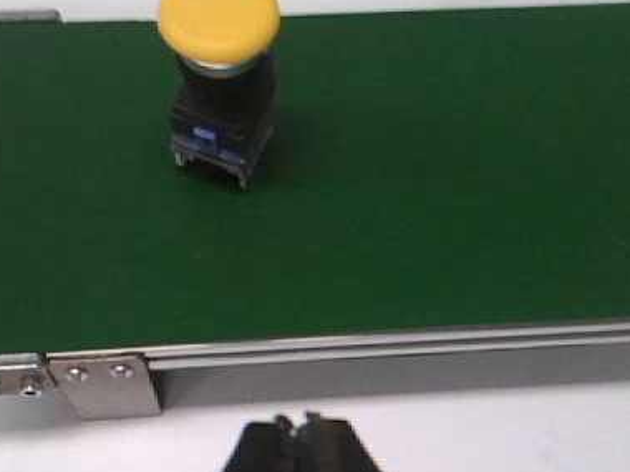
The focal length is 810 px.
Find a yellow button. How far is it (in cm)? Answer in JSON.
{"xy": [218, 19], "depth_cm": 25.1}
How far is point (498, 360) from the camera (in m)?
0.362
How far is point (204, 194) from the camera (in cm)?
31.1
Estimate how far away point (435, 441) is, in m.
0.345
